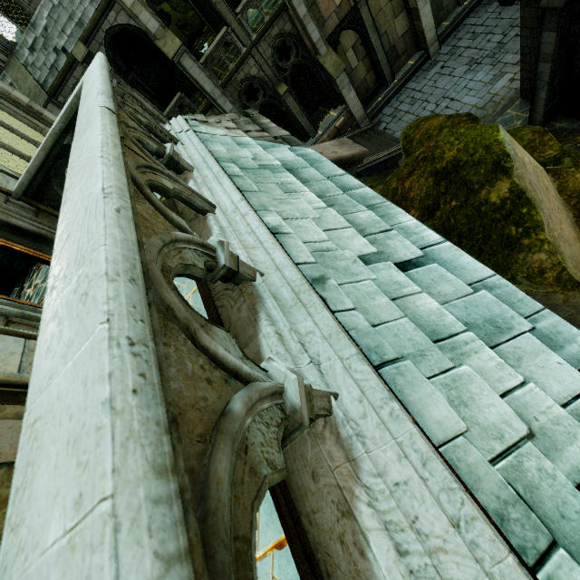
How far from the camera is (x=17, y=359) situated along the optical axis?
2.64 m

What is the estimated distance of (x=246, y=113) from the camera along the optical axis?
228 inches

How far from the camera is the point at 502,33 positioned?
16719mm

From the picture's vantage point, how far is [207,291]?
2.30m

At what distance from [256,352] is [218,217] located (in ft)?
4.70

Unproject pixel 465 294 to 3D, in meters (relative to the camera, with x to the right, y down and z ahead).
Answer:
(1.36, 0.04, 2.26)

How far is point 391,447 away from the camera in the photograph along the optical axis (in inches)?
49.4

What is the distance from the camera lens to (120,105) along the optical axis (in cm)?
288

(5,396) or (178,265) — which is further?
(5,396)

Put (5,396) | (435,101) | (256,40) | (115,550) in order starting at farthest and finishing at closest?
(435,101)
(256,40)
(5,396)
(115,550)

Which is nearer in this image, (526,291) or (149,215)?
(149,215)

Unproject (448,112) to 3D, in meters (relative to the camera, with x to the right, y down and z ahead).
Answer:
(9.27, -10.39, 17.00)

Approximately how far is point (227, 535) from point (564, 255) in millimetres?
5473

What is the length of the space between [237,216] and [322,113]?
2127 centimetres

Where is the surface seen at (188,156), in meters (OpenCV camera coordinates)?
(-1.26, -1.67, 3.62)

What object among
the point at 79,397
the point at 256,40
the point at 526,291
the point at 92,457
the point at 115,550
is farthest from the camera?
the point at 256,40

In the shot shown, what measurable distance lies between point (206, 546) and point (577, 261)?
581cm

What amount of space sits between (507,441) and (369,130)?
22.6m

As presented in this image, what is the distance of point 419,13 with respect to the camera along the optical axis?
1703 cm

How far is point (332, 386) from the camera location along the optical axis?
1.46 metres

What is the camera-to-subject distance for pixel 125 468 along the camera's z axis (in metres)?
0.41

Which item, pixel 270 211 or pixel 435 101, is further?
pixel 435 101

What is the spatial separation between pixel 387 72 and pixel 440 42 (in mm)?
3841
